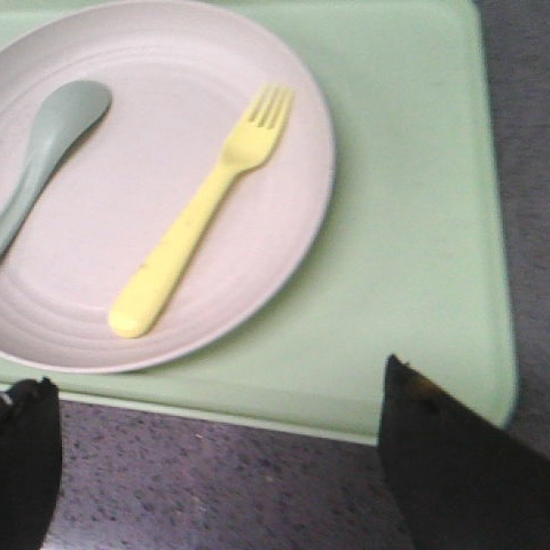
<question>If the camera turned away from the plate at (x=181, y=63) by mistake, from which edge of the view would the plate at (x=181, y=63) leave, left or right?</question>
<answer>Left.</answer>
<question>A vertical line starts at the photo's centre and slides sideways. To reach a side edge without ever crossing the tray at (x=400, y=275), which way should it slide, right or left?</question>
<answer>Left.</answer>
